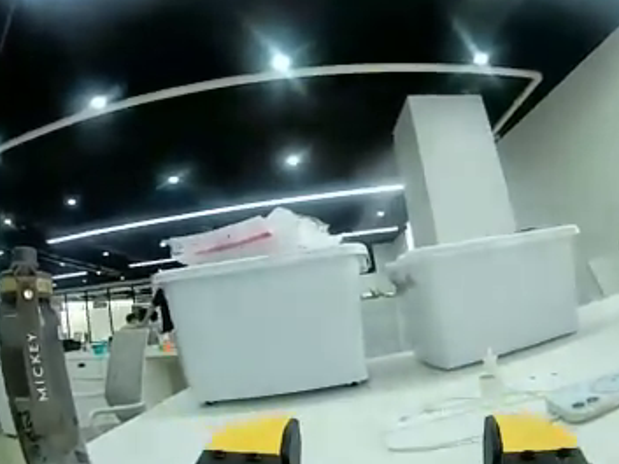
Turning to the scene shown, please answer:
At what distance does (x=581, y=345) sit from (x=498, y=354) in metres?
0.17

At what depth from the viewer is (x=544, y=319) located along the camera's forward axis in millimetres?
639

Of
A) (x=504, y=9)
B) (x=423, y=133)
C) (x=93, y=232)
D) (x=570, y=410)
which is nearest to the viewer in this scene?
(x=570, y=410)

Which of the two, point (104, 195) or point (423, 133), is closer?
point (423, 133)

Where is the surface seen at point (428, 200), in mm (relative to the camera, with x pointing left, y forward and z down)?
(-965, 2896, -262)

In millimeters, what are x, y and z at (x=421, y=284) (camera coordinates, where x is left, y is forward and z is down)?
(-214, 682, 102)

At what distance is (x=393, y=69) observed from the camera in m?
2.84

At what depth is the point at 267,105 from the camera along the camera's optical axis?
11.477 feet

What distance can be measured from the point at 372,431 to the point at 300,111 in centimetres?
354.9

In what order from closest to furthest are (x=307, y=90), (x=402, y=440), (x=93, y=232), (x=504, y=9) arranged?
(x=402, y=440) → (x=504, y=9) → (x=307, y=90) → (x=93, y=232)

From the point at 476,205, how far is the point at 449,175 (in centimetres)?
33.8

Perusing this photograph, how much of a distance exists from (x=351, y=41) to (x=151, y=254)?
188.31 inches

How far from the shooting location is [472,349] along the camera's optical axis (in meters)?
0.64

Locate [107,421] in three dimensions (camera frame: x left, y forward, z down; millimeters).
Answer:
(1099, 1518, 928)

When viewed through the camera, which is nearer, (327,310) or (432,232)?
(327,310)

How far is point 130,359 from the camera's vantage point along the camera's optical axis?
5.413 ft

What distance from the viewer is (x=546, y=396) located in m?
0.32

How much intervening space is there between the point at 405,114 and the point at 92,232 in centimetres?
492.1

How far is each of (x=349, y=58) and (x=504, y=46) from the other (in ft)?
4.55

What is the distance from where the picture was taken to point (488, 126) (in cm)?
303.9

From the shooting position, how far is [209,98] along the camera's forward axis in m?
3.29

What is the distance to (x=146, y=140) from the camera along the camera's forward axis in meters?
3.75

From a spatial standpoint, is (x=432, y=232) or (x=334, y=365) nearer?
(x=334, y=365)
